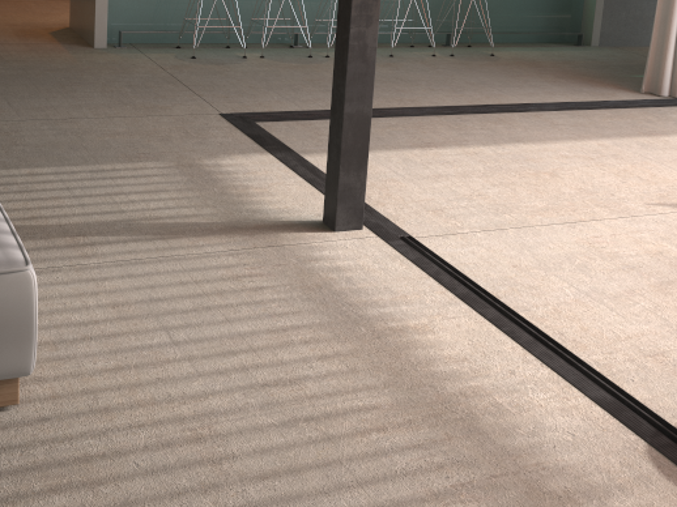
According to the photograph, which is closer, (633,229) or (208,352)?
(208,352)

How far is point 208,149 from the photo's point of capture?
220 inches

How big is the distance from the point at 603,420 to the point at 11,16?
6.62m

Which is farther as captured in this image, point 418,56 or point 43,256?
point 418,56

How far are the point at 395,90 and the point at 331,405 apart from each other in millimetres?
4149

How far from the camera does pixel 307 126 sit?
623 centimetres

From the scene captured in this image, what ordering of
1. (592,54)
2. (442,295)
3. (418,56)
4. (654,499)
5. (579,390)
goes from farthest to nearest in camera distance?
(592,54), (418,56), (442,295), (579,390), (654,499)

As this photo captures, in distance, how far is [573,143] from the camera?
6267mm

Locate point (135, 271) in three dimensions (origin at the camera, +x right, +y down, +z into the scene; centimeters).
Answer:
(-69, 5, 409)

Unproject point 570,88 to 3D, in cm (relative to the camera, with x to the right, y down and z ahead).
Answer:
(155, -110, 761)

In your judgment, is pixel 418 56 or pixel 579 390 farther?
pixel 418 56

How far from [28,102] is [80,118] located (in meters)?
0.41

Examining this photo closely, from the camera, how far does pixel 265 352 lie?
3.55 metres

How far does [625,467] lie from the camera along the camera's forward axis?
9.88 feet

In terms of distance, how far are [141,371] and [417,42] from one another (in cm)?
591

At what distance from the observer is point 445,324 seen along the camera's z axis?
3.80 meters

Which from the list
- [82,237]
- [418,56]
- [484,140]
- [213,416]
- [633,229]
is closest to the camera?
[213,416]

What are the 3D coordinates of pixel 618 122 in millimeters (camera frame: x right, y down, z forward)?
(1690, -782, 6829)

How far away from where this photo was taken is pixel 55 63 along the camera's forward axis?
7.19m

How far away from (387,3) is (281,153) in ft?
11.2

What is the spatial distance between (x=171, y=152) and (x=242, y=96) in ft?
4.25

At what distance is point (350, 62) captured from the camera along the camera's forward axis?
14.3ft

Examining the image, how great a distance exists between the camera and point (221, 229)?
14.9 ft
